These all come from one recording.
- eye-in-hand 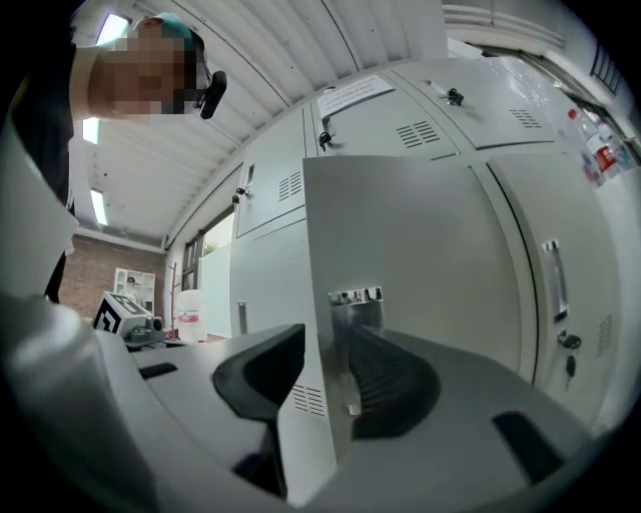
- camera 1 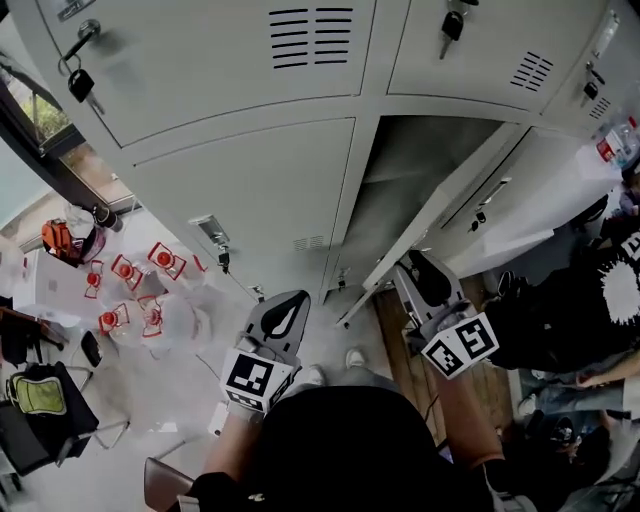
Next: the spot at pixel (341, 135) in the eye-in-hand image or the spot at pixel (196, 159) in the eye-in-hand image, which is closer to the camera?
The spot at pixel (341, 135) in the eye-in-hand image
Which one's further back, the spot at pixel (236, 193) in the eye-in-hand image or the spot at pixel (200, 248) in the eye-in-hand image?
The spot at pixel (200, 248) in the eye-in-hand image
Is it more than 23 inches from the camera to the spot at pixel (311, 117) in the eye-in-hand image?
No
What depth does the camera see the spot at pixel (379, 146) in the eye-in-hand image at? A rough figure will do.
~10 inches
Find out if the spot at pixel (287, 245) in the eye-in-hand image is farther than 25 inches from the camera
No
